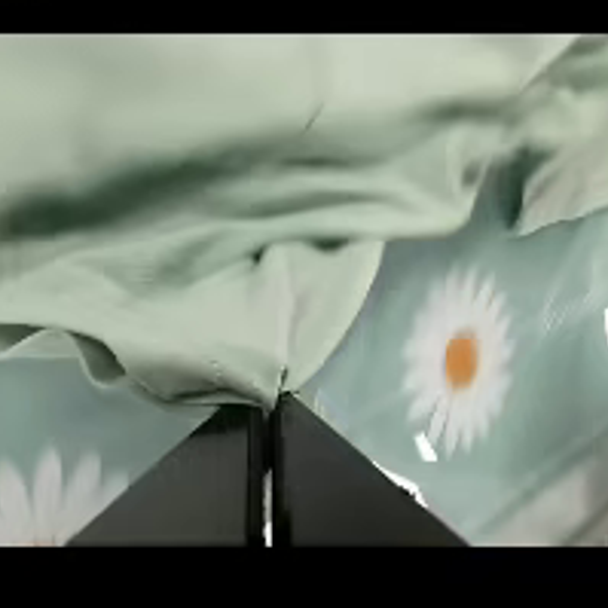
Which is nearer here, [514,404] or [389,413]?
[389,413]

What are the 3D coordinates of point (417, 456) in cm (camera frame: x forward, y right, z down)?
(50.0, 7.6, 10.4)

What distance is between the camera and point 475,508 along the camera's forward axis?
0.545 meters

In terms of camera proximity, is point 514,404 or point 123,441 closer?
point 123,441

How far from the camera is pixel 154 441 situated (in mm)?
380

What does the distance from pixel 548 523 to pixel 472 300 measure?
0.209 m

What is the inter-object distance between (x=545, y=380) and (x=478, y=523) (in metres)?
0.127

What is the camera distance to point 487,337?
0.539m

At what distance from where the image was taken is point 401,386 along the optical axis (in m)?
0.485

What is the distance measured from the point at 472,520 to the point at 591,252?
0.244 meters

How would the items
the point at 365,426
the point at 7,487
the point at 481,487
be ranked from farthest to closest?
the point at 481,487 → the point at 365,426 → the point at 7,487

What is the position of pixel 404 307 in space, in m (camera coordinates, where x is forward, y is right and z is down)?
(0.484, 0.066, 0.002)

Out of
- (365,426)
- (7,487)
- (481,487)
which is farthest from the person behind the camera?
(481,487)

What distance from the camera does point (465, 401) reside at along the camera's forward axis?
1.728 ft

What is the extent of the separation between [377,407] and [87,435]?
192mm

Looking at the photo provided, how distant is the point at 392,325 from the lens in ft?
1.569

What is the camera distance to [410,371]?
490 millimetres

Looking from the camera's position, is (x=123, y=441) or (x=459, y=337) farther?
(x=459, y=337)

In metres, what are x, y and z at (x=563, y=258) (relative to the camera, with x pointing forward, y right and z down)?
(0.593, 0.207, -0.037)

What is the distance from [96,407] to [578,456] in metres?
0.430

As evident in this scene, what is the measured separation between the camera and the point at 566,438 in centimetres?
61.1

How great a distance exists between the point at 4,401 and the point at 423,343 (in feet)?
0.898

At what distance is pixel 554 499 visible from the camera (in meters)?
0.604
